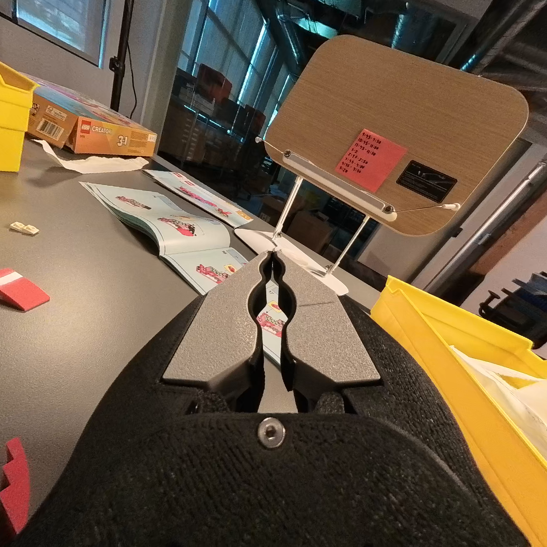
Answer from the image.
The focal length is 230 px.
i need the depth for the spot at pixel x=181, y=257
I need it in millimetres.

Around 281 mm.

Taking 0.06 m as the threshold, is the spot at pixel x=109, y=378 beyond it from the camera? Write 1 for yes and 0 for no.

1

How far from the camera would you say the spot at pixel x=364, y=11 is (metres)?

Around 2.763 m.

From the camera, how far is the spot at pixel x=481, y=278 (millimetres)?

Around 2320 mm.

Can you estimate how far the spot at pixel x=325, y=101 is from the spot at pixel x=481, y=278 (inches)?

Around 110.7 in.

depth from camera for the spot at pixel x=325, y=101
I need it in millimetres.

Around 394 mm.

